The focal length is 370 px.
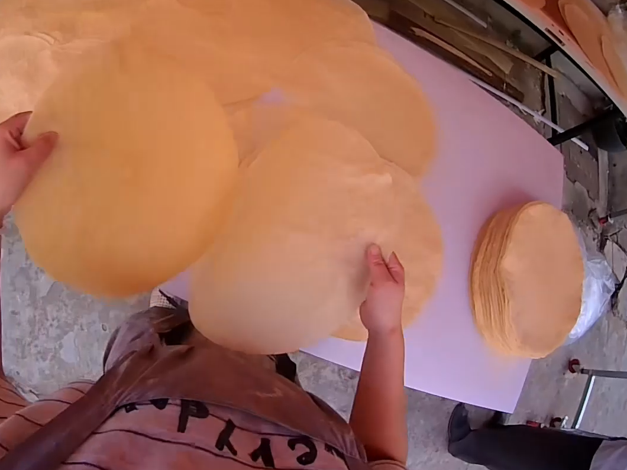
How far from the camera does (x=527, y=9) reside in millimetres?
1062

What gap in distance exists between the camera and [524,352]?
28.28 inches

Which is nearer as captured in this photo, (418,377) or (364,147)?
(364,147)

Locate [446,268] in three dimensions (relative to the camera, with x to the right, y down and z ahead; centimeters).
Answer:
(32.1, 8.4, 83.3)

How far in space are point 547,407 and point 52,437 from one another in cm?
257.3

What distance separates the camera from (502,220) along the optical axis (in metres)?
0.766

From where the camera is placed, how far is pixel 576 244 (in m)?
0.785

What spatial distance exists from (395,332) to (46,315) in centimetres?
133.7

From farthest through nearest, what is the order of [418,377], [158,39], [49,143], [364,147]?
1. [418,377]
2. [158,39]
3. [364,147]
4. [49,143]

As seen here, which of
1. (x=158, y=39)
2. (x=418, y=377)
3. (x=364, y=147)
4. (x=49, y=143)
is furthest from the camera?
(x=418, y=377)

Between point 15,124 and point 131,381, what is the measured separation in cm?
26.5

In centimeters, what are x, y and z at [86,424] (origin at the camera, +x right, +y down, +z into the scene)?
(-14.7, 13.5, 18.9)

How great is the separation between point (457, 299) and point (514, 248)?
0.197 meters

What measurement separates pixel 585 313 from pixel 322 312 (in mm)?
1441

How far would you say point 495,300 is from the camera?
71.5cm

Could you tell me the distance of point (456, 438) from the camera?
1.506 metres

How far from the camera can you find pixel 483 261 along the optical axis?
762 millimetres

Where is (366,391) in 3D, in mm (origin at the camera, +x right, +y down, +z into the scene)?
(74, 204, 444)

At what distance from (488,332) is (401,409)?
0.417 m

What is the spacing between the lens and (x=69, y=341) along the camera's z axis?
3.716 feet

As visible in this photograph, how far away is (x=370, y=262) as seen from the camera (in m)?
0.465
